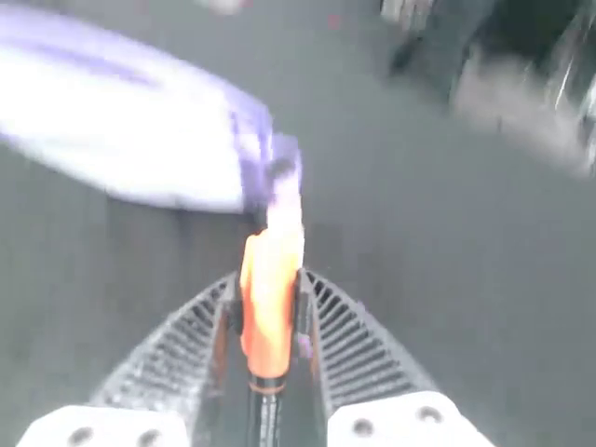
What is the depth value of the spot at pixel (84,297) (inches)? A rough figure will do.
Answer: 12 inches.
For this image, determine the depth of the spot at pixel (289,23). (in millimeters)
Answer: 464 millimeters.
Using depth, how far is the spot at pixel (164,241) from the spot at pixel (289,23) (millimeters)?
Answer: 284 millimeters.
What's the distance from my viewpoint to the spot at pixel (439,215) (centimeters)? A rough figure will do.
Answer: 36 centimeters.
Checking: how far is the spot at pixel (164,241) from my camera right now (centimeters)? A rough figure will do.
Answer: 33 centimeters.
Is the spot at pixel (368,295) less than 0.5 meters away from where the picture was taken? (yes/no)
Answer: Yes.
